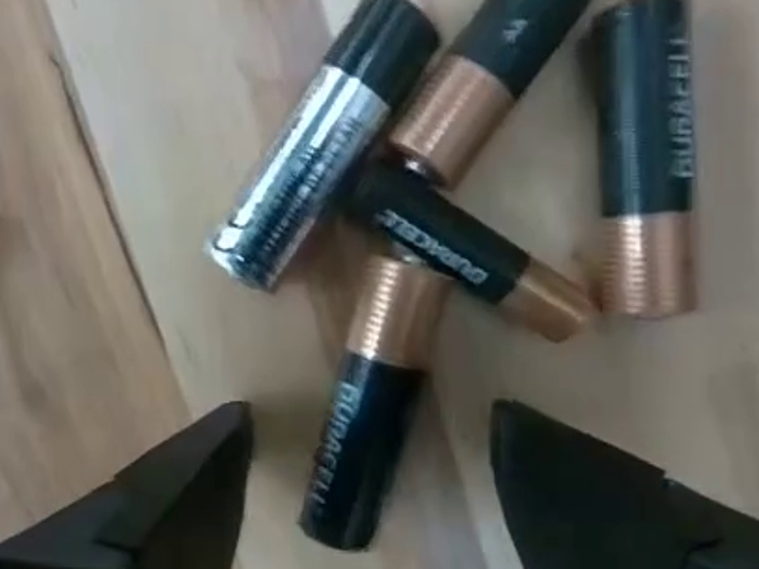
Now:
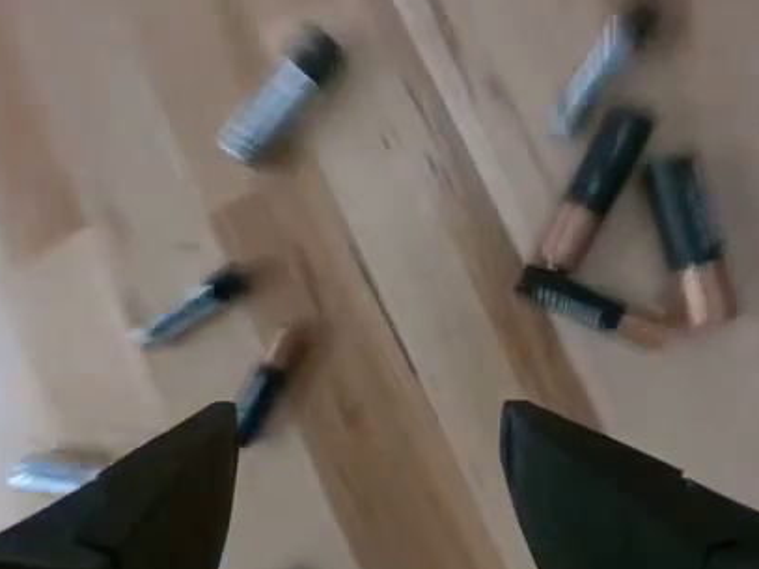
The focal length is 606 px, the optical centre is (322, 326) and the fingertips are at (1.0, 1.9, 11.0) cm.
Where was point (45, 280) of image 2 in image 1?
out of view
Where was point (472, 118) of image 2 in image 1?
out of view
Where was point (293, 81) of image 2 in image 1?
out of view
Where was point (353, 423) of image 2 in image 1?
[39, 402]
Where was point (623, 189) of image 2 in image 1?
[557, 50]
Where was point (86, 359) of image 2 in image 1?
out of view
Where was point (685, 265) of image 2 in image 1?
[628, 210]
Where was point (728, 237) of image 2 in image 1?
[698, 170]
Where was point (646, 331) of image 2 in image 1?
[551, 310]
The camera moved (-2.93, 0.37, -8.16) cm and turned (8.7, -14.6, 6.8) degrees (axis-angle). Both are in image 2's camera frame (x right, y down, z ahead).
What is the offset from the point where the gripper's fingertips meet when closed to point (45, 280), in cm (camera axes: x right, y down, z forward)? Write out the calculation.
In image 1: out of view, so can't triangulate
Depth by eye ≈ 22.4 cm
Right of the camera = (x - centre x) · depth / focal length = (45 - 322) · 22.4 / 606 = -10.2 cm
Down from the camera = (y - centre y) · depth / focal length = (280 - 326) · 22.4 / 606 = -1.7 cm
From the fingertips = (right, down, depth) - fingertips = (-10.2, -1.7, 22.4) - (1.0, 1.9, 11.0) = (-11.2, -3.6, 11.4) cm
Between the fingers? no
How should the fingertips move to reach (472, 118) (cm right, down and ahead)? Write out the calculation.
In image 1: out of view, so can't triangulate
Depth by eye ≈ 18.5 cm
Right of the camera = (x - centre x) · depth / focal length = (472 - 322) · 18.5 / 606 = 4.6 cm
Down from the camera = (y - centre y) · depth / focal length = (118 - 326) · 18.5 / 606 = -6.3 cm
From the fingertips = (right, down, depth) - fingertips = (4.6, -6.3, 18.5) - (1.0, 1.9, 11.0) = (3.6, -8.2, 7.5) cm
Between the fingers? no
